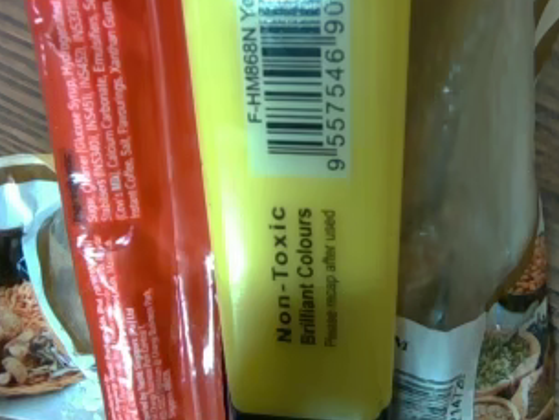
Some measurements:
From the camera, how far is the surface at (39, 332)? Around 13.6 centimeters.
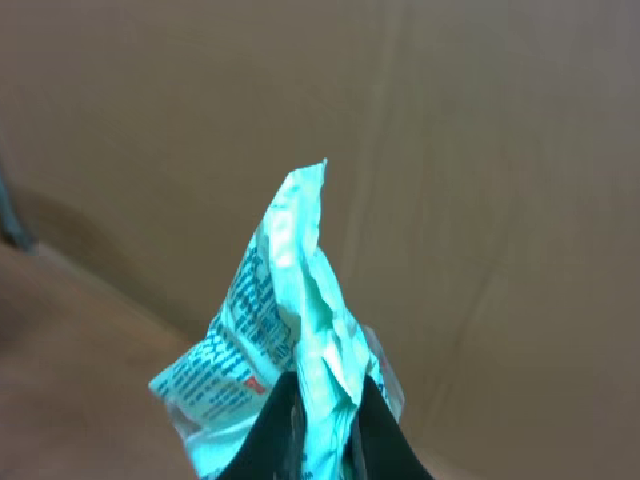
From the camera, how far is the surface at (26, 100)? Around 66.9 centimeters.
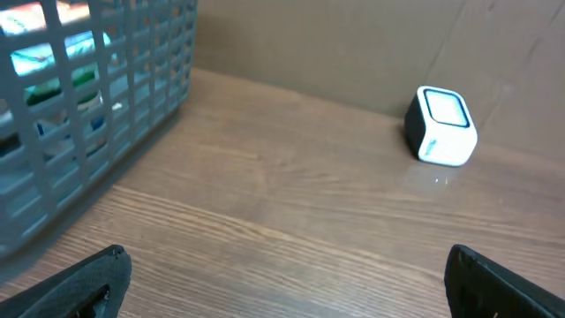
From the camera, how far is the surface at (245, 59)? Around 61.7 centimeters.
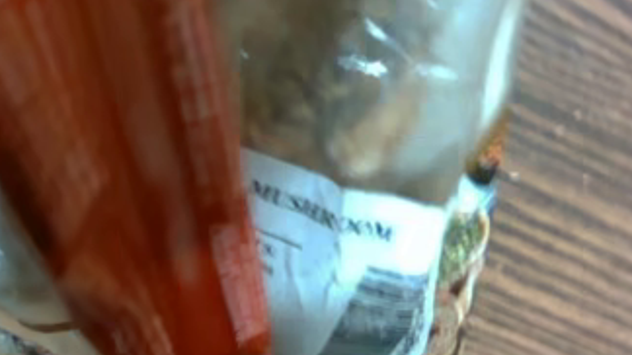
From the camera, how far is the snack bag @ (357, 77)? Around 7.7 centimeters.
